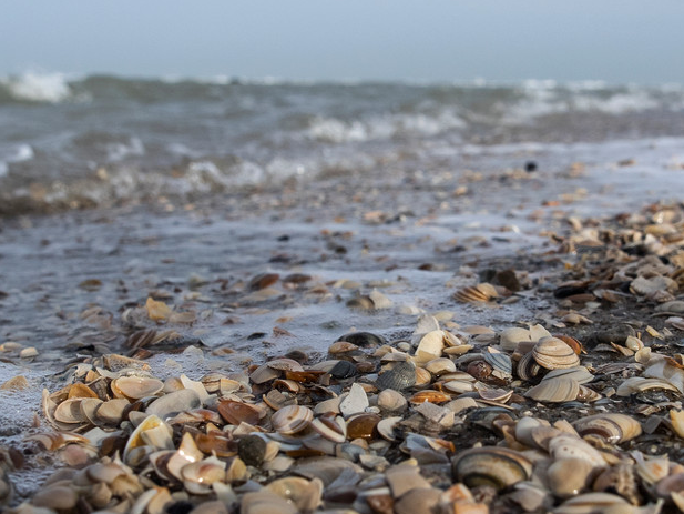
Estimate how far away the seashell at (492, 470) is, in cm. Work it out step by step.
Edge pixels: (451, 464), (532, 470)
True size ~ 3.1 cm
Size in the image = sqrt((532 - 451)**2 + (470 - 464)**2) = 81 px
Focal length ~ 900 px
Depth = focal length * true size / size in the image = 900 * 3.1 / 81 = 34.4 cm
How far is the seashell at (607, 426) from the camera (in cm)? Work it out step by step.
Edge pixels: (573, 425), (641, 429)
True size ~ 3.0 cm
Size in the image = sqrt((641 - 573)**2 + (429 - 425)**2) = 68 px
Depth = focal length * true size / size in the image = 900 * 3.0 / 68 = 39.7 cm
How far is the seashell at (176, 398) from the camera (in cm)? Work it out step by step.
Edge pixels: (146, 414), (202, 388)
True size ~ 2.9 cm
Size in the image = sqrt((202 - 146)**2 + (414 - 388)**2) = 62 px
Depth = focal length * true size / size in the image = 900 * 2.9 / 62 = 42.1 cm
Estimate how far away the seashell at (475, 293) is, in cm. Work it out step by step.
Edge pixels: (453, 294), (498, 294)
True size ~ 3.3 cm
Size in the image = 498 - 453 = 45 px
Depth = focal length * true size / size in the image = 900 * 3.3 / 45 = 66.0 cm
